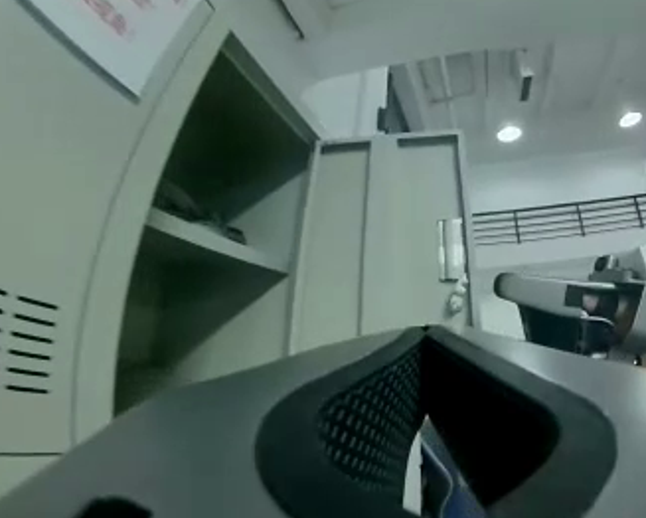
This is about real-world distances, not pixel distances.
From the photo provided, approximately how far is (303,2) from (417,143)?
42.38 inches

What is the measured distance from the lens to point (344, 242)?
0.458 m

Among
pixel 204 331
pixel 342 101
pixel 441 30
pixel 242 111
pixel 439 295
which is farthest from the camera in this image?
pixel 342 101

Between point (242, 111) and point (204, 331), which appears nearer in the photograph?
point (242, 111)

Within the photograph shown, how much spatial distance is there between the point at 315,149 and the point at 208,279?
32.9 cm

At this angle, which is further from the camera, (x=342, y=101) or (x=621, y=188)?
(x=621, y=188)

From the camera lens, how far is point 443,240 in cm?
39.9

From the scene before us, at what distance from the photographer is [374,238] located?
437 mm

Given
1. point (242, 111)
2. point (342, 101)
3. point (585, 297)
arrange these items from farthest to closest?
point (342, 101) > point (242, 111) > point (585, 297)

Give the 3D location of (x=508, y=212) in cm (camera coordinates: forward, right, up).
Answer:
(536.6, 381.1, 85.5)

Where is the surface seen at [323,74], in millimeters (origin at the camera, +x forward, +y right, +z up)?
(1329, -43, 904)

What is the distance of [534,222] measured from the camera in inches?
204.31

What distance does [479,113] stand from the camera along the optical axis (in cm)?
460.0

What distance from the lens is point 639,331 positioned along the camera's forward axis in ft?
0.510

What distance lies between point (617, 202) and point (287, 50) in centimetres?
682.6

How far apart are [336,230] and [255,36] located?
97.5 centimetres

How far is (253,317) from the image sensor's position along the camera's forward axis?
54.4 centimetres

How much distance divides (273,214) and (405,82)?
4.230m

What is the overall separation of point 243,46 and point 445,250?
1.252 feet

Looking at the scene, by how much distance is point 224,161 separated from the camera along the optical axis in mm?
610

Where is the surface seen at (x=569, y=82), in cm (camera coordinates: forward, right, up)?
(332.7, 409.7, 292.6)

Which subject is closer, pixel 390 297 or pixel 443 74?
pixel 390 297

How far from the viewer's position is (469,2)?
81.0 cm
